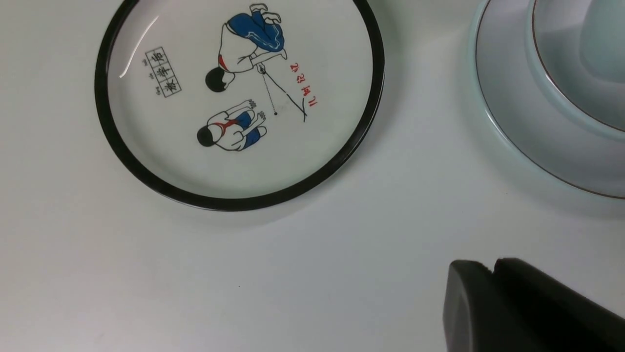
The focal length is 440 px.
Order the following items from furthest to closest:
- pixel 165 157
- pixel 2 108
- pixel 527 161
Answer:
pixel 2 108, pixel 165 157, pixel 527 161

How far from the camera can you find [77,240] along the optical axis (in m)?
0.292

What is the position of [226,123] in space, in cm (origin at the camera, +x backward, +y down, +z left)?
(-29.6, -3.9, 5.9)

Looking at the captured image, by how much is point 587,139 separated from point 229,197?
0.742 ft

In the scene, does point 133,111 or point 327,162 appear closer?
point 327,162

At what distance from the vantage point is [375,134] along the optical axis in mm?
296

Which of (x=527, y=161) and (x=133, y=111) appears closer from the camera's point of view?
(x=527, y=161)

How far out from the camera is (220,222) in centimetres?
28.9

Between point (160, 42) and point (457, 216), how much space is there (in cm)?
23.3

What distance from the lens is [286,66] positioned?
0.303m

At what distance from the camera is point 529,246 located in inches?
10.89

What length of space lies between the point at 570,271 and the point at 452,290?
20.3 centimetres

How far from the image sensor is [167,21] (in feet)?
1.018

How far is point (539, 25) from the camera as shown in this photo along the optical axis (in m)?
0.277

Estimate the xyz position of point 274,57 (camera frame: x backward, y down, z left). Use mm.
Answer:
(-304, -86, 27)

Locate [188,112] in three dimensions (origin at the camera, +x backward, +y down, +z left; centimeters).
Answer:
(-29.9, -4.7, 8.5)

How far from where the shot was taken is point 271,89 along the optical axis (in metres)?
0.300

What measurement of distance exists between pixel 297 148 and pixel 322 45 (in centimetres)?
7.5

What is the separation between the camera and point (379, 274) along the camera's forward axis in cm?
27.8

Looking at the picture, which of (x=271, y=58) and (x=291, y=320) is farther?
(x=271, y=58)

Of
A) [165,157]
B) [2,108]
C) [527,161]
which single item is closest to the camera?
[527,161]

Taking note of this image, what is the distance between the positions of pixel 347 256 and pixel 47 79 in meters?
0.247

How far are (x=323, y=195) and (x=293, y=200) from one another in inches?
0.80
